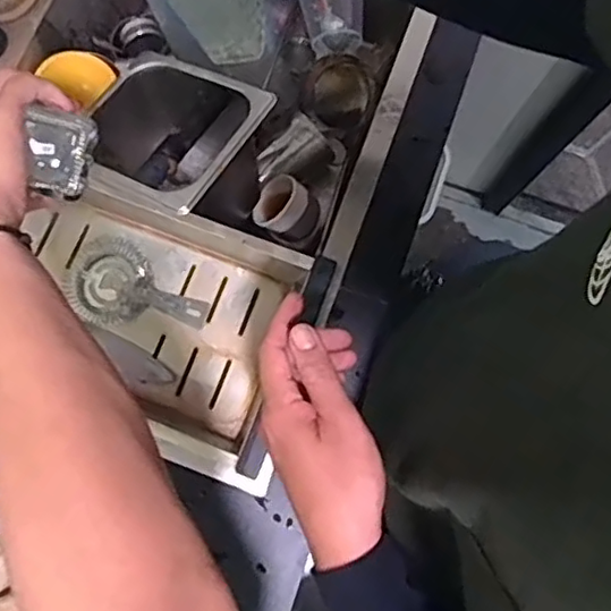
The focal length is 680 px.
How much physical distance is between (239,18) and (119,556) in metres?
0.498

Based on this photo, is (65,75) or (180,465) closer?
(180,465)

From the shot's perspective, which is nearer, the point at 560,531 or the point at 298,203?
the point at 560,531

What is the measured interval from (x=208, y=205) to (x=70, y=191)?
1.092 ft

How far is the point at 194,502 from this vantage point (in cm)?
59.5

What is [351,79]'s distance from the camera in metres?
0.822

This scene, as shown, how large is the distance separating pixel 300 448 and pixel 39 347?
171mm

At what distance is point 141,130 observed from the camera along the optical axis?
74.3cm

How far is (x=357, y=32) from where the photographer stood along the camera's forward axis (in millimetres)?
730

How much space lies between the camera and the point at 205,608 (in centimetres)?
26.7

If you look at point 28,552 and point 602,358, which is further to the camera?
point 602,358

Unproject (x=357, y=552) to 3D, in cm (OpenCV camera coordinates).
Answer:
(2.9, 13.6, 40.0)

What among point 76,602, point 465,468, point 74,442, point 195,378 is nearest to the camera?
point 76,602

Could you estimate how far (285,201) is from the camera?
2.523ft

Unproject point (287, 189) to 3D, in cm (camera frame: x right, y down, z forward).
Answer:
(-2.1, -13.3, 76.9)

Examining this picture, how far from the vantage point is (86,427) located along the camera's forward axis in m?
0.283

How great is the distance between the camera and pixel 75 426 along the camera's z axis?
282 mm

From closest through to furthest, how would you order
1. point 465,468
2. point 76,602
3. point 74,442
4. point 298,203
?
point 76,602 < point 74,442 < point 465,468 < point 298,203

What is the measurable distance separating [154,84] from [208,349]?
304 mm

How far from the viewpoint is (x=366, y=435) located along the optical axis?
1.373ft

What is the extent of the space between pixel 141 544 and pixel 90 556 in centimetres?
1.9

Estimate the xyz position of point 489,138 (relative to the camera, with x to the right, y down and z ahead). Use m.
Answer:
(0.418, -0.384, 1.541)

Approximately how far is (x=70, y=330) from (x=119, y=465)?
7.8 cm
